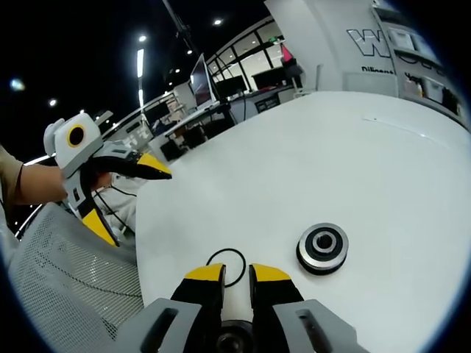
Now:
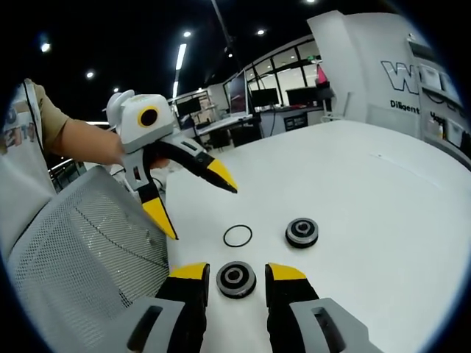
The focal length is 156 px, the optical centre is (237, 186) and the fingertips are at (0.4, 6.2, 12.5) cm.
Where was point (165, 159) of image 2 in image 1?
[106, 173]
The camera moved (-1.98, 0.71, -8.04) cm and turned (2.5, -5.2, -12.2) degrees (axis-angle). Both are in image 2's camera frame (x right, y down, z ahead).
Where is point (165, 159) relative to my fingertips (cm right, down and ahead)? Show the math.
Same point in image 1: (106, 173)
Lens distortion: too large to triangulate
Depth by eye ~ 22.4 cm
Right of the camera ~ -11.2 cm
Down from the camera ~ -4.3 cm
Offset = (right, down, depth) - fingertips = (-11.2, -4.3, 22.4) - (0.4, 6.2, 12.5) = (-11.6, -10.5, 9.9) cm
If I closed now, would that point be between the fingertips? no
